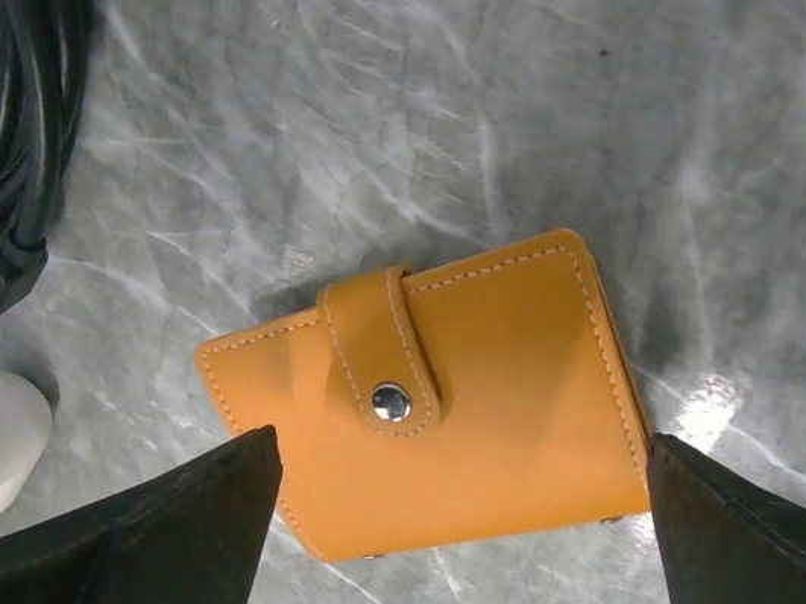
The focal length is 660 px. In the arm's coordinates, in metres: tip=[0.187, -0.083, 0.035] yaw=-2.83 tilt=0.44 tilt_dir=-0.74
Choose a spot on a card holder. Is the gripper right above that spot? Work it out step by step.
Card holder: pixel (439, 387)
Where the gripper would land: (472, 418)
Gap right in the picture: about -0.007 m
Gap up in the picture: about 0.008 m
Picture right, in the arm's axes = (cos(yaw), sin(yaw)) = (cos(-2.83), sin(-2.83)) = (-0.952, -0.307)
Picture up, in the arm's axes = (-sin(yaw), cos(yaw)) = (0.307, -0.952)
Move = gap right * picture right + gap up * picture up = -0.007 * (-0.952, -0.307) + 0.008 * (0.307, -0.952) = (0.009, -0.005) m
New position = tip + move = (0.187, -0.083) + (0.009, -0.005) = (0.196, -0.088) m
Distance to move = sqrt(0.009^2 + (-0.005)^2) = 0.010 m
Lined up (within 0.02 m)? 0.010 < 0.02, so yes
